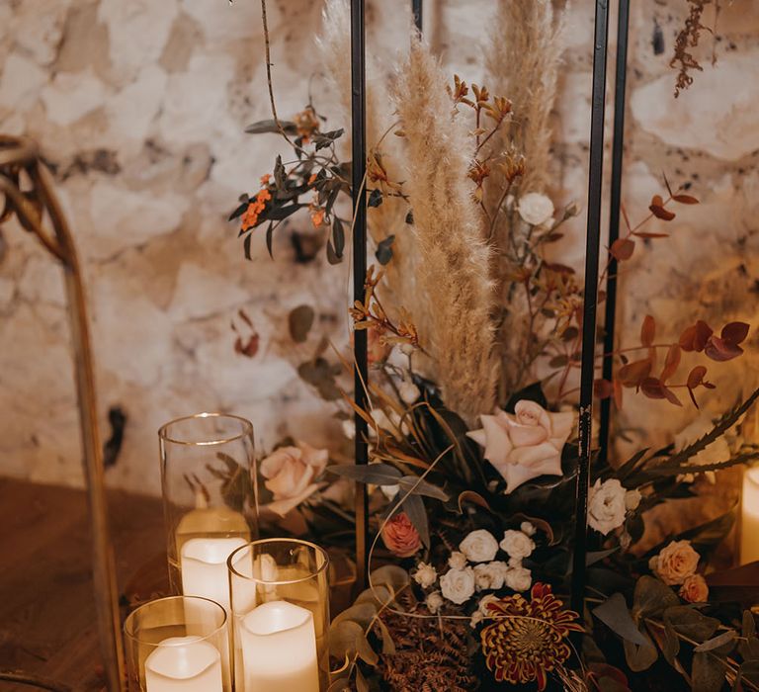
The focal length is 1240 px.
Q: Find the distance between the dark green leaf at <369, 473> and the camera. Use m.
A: 1.271
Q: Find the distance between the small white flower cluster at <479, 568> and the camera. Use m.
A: 1.254
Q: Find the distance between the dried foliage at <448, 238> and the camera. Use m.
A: 1.206
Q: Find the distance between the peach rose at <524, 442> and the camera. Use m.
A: 1.268
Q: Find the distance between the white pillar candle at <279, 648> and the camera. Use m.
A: 1.177
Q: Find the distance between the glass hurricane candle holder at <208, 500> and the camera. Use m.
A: 1.322
